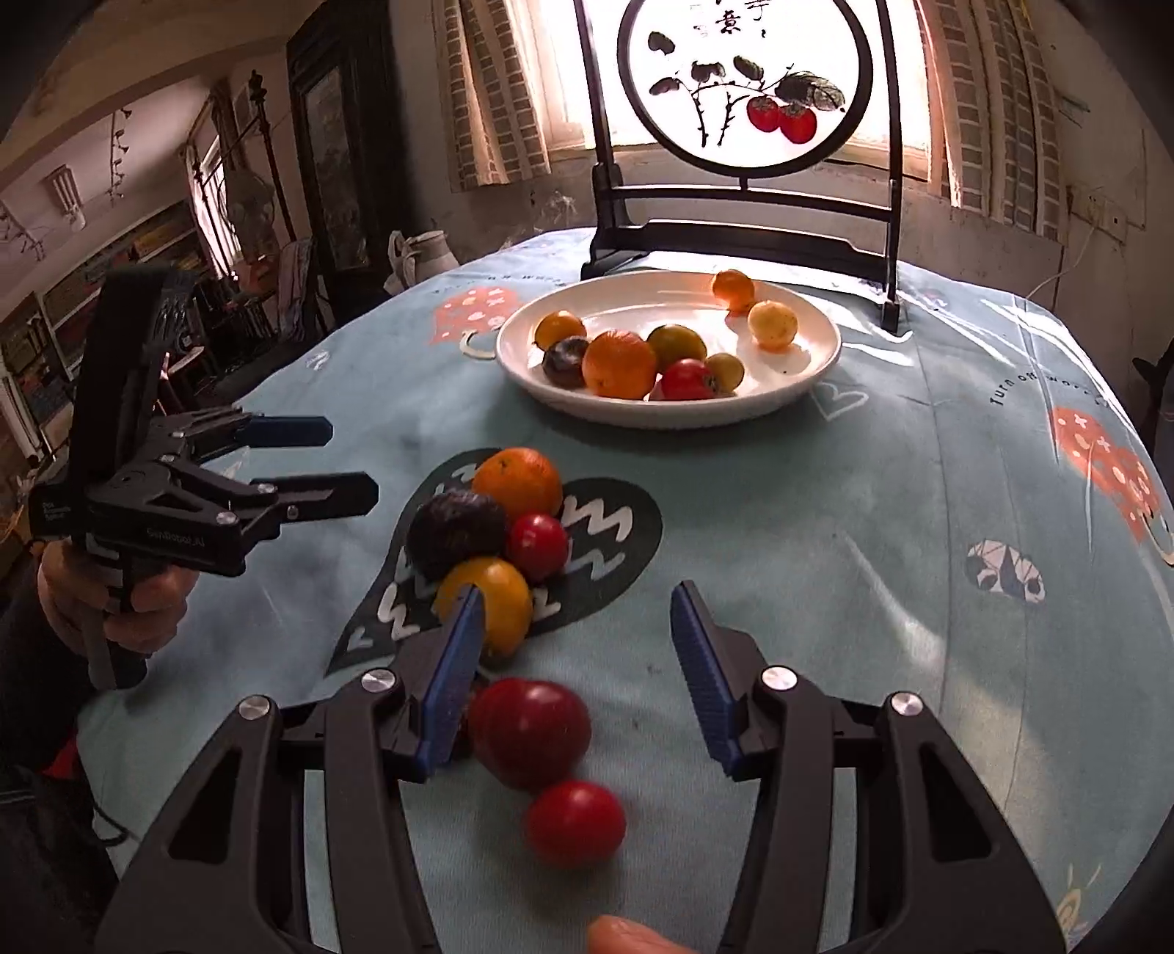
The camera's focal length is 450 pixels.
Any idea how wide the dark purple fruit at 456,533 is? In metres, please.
0.027
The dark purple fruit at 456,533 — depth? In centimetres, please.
16.4
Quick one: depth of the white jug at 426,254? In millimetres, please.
986
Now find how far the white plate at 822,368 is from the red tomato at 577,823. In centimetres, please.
25.2
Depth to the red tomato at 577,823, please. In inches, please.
3.9
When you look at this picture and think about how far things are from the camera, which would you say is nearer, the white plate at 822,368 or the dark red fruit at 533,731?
dark red fruit
